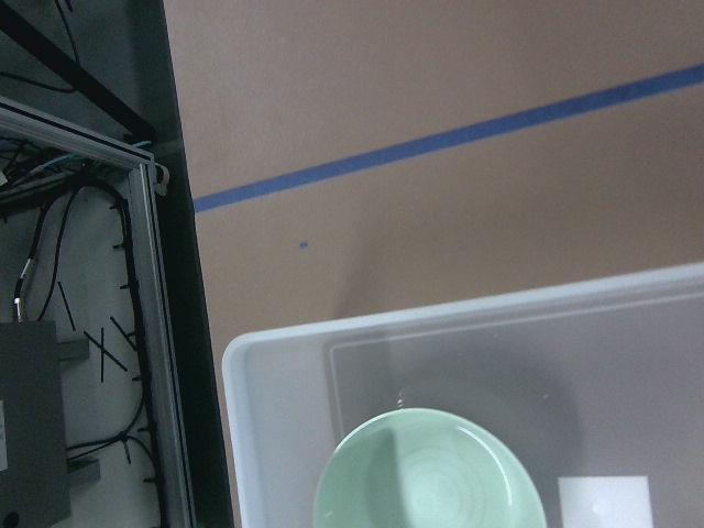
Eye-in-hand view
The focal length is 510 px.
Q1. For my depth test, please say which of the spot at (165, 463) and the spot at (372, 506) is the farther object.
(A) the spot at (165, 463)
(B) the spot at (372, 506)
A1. (A)

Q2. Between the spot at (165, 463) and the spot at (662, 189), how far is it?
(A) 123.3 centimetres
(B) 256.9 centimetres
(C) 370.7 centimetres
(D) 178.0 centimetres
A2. (A)

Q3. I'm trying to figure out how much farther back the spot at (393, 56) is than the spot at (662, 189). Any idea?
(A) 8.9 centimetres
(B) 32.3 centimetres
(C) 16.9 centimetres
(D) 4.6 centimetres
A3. (D)

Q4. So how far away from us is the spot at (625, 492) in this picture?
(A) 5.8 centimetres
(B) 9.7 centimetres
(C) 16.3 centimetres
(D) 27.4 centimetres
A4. (D)

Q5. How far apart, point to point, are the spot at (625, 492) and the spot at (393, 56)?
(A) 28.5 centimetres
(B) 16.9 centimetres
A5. (A)

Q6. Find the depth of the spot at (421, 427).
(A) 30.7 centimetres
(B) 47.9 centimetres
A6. (A)

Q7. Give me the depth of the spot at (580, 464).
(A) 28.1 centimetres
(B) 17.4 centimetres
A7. (A)

